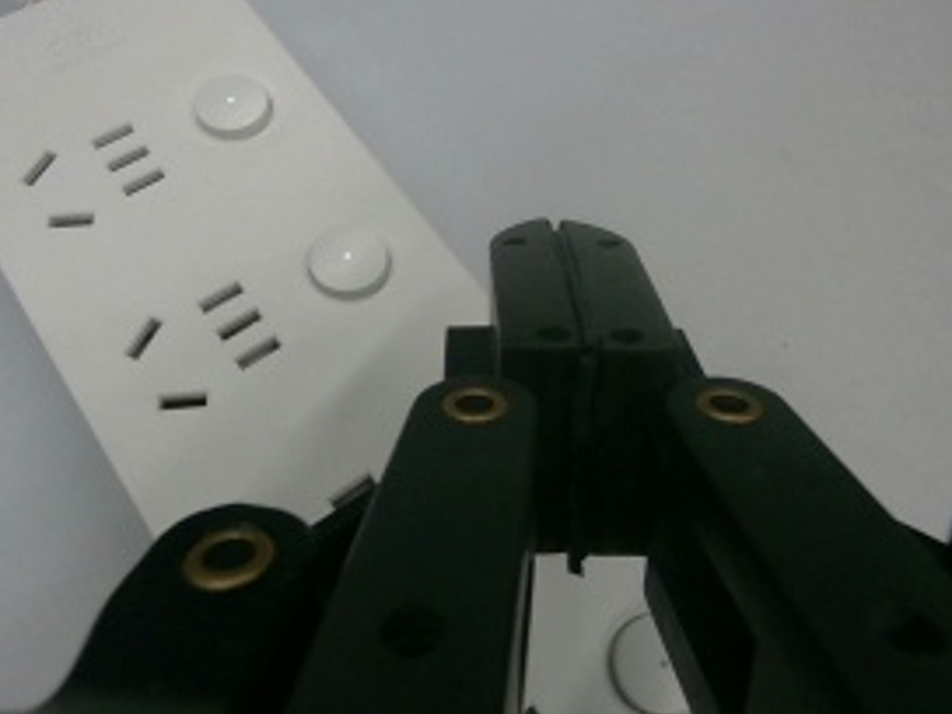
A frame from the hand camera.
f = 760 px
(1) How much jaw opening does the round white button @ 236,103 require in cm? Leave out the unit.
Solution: 1.5
